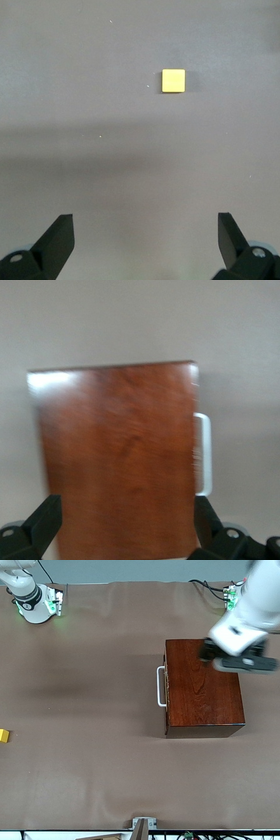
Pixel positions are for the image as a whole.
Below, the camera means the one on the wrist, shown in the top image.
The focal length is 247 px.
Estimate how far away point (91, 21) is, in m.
0.569
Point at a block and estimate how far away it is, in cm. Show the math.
Pixel: (173, 80)
Opposite edges: (173, 68), (173, 92)
Apparent span = 92 − 68 = 24 px
Real span ≈ 5.2 cm
Distance from the camera = focal length × real span / apparent span = 247 × 5.2 / 24 = 53.5 cm
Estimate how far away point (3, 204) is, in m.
0.654
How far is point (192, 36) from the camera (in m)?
0.569
